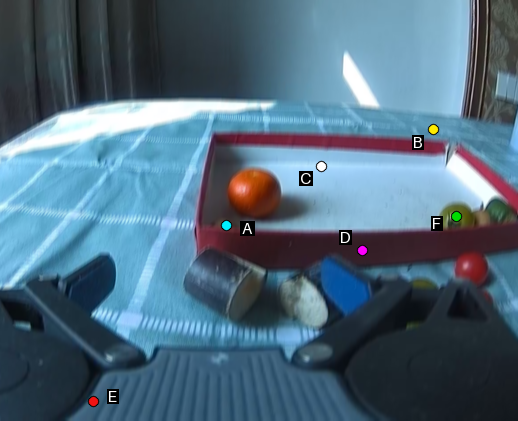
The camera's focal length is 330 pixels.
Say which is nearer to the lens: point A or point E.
Weighing point A against point E for camera distance, the nearer is point E.
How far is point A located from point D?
The distance of point A from point D is about 3.6 inches.
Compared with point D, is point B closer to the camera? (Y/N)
N
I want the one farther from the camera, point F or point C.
Of point F and point C, the camera is farther from point C.
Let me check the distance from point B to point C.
The vector from point B to point C has a length of 13.8 inches.
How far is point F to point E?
The Euclidean distance from point F to point E measures 10.8 inches.
